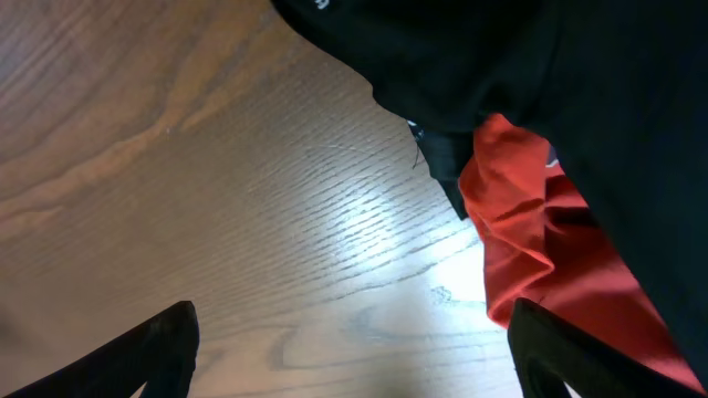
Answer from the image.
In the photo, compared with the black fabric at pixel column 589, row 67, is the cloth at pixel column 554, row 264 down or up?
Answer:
down
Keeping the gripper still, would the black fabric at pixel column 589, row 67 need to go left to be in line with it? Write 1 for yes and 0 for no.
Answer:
1
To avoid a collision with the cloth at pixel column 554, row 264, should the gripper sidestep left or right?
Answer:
left
